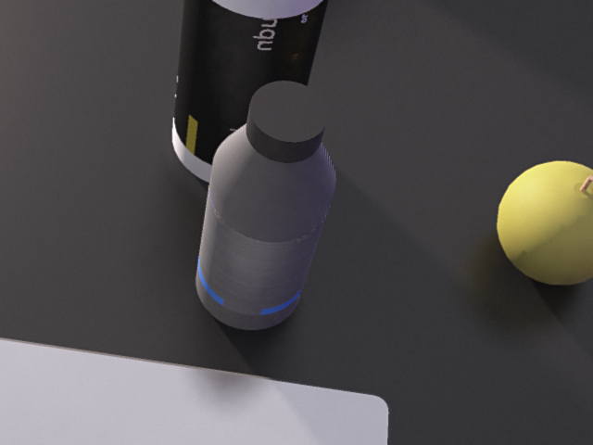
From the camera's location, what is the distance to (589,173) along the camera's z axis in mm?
488

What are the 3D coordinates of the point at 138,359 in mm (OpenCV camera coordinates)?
(-70, 61, 445)

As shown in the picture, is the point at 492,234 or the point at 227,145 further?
the point at 492,234

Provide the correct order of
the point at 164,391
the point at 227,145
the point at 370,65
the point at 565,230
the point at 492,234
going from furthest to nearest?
the point at 370,65 > the point at 492,234 > the point at 565,230 > the point at 164,391 > the point at 227,145

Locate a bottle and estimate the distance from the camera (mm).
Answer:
(266, 209), 396 mm

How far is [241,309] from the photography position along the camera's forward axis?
0.458m

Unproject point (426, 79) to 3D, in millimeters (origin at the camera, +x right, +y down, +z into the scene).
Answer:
(75, -83, 582)

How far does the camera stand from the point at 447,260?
0.514 meters

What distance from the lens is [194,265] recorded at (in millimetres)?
489

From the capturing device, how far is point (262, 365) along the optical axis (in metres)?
0.465

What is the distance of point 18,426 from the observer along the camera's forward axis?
0.419 meters

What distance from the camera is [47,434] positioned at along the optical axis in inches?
16.50

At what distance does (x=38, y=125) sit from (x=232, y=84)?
4.92 inches

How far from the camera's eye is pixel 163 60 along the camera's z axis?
1.833 feet

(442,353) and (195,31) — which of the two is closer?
(195,31)

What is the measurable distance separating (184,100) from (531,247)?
18.1cm

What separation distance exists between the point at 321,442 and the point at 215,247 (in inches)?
3.78

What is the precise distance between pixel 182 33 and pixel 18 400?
178 millimetres
